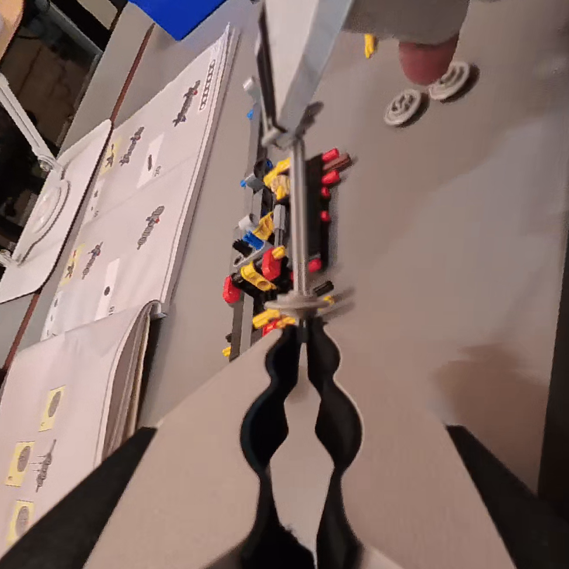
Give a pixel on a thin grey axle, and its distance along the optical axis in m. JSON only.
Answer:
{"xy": [297, 221], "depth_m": 0.138}

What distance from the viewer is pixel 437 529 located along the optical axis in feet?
0.22

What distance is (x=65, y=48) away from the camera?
14.020 feet

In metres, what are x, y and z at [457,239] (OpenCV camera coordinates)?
(0.068, -0.014, 0.188)

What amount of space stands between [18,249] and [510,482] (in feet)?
2.18

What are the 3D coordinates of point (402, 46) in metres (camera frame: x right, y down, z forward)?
(0.040, -0.074, 0.176)

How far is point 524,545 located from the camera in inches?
2.50

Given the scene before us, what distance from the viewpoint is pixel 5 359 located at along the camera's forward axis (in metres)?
0.50

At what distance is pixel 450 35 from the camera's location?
167 mm

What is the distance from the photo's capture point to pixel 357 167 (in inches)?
10.05

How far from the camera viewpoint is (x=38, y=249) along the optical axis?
576mm

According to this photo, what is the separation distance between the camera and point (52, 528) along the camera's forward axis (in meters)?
0.07
